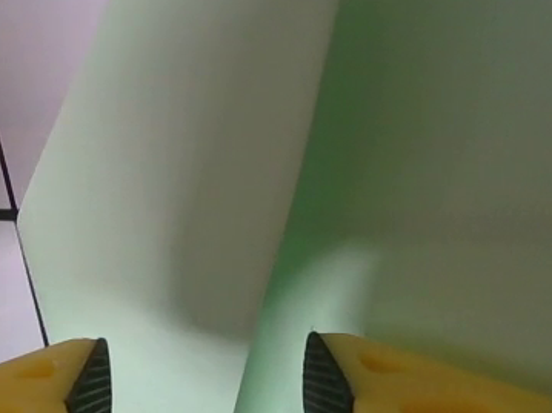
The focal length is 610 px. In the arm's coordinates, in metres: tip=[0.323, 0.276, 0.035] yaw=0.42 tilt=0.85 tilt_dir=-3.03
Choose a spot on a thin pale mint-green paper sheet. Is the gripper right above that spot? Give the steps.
Thin pale mint-green paper sheet: pixel (156, 206)
Going straight down, the gripper lands at: (299, 316)
Error right in the image ≈ -0.035 m
Error up in the image ≈ 0.013 m
Image right, in the arm's axes = (cos(yaw), sin(yaw)) = (cos(0.42), sin(0.42)) = (0.913, 0.408)
Image up, in the arm's axes = (-sin(yaw), cos(yaw)) = (-0.408, 0.913)
Move = error right × image right + error up × image up = -0.035 × (0.913, 0.408) + 0.013 × (-0.408, 0.913) = (-0.037, -0.002) m
New position = tip + move = (0.323, 0.276) + (-0.037, -0.002) = (0.286, 0.274) m
Length of the move = √((-0.037)² + (-0.002)²) = 0.037 m
Lined up (within 0.02 m)? 0.037 ≥ 0.02, so no
